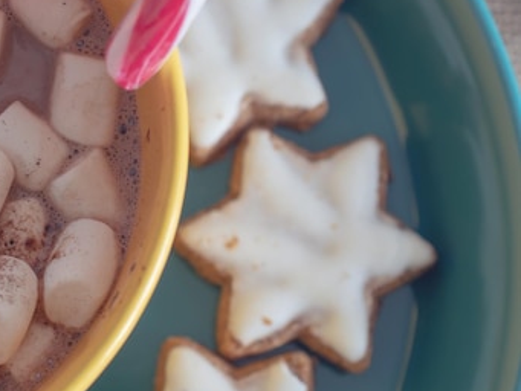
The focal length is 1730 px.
Tell me how far into the scene the spot at <379, 3> sits, measured from the camera. It's about 28.7 centimetres away.
Work out how far the spot at <29, 132> is from the star-shaped cookie at <301, 248>. I get 5.4 centimetres.
Distance from the spot at <379, 3> to the spot at <29, 225>? About 7.5 centimetres apart.
Give me the depth of the star-shaped cookie at <301, 248>. 28.2 centimetres from the camera.
